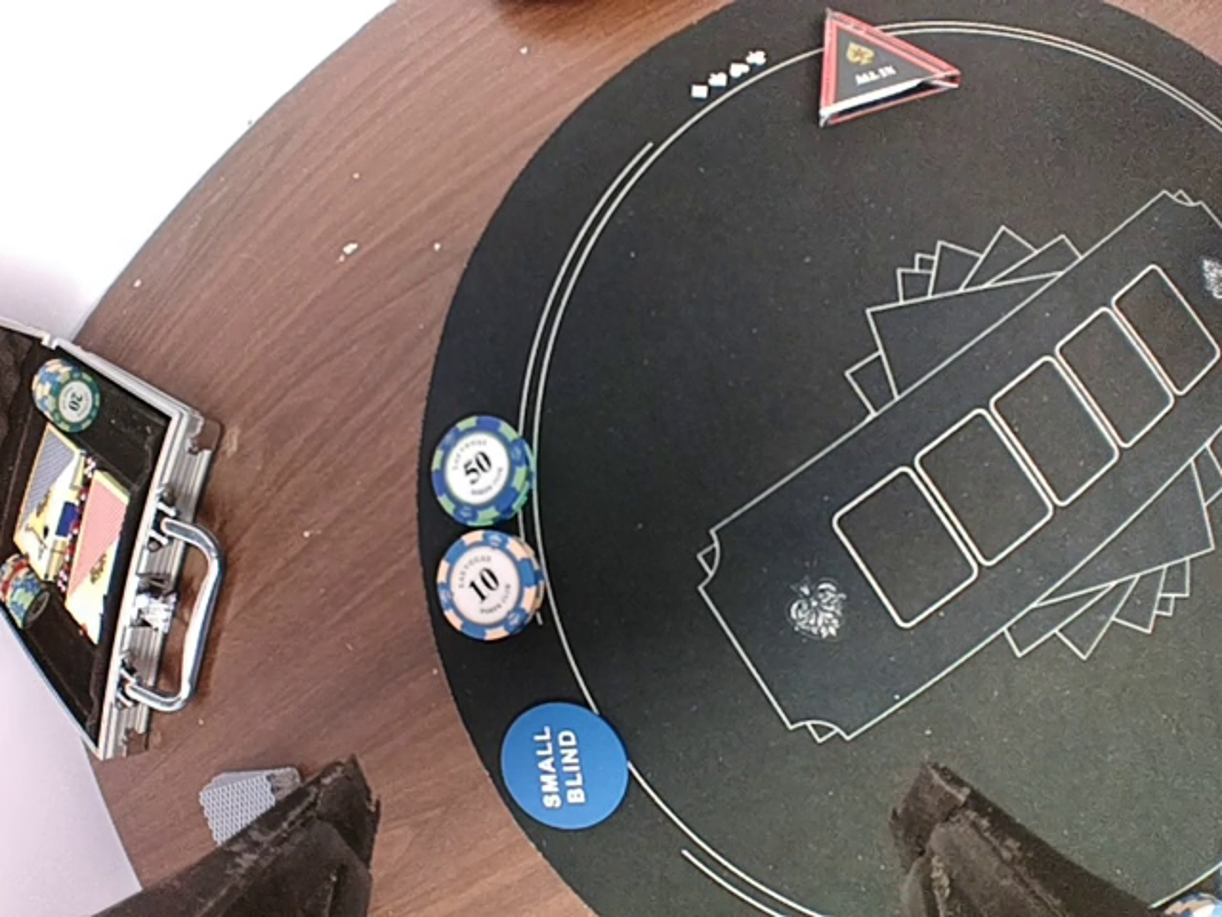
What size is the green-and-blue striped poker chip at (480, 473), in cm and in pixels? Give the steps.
Real span: about 4.0 cm
Endpoints: (444, 510), (519, 435)
Apparent span = sqrt((519 - 444)^2 + (510 - 435)^2) = 106 px
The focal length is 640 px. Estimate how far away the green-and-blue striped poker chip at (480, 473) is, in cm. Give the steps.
Depth = focal length * real span / apparent span = 640 * 4.0 / 106 = 24.2 cm
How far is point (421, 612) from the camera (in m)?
0.246
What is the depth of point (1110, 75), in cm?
20.0
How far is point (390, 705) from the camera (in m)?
0.244
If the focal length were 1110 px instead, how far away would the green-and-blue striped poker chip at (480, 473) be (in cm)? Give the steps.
Depth = focal length * real span / apparent span = 1110 * 4.0 / 106 = 41.9 cm
